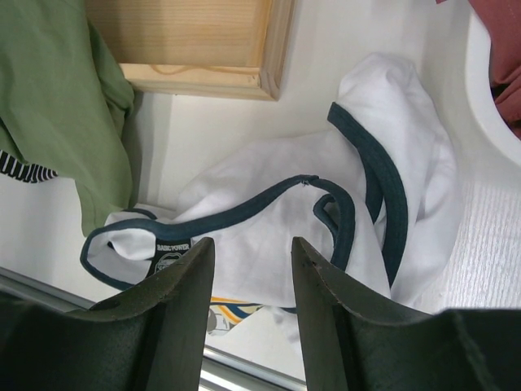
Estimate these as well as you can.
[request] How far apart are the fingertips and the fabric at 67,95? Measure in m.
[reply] 0.306 meters
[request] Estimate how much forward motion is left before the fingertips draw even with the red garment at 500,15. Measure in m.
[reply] 0.112 meters
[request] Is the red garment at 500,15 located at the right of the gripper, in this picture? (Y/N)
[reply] Y
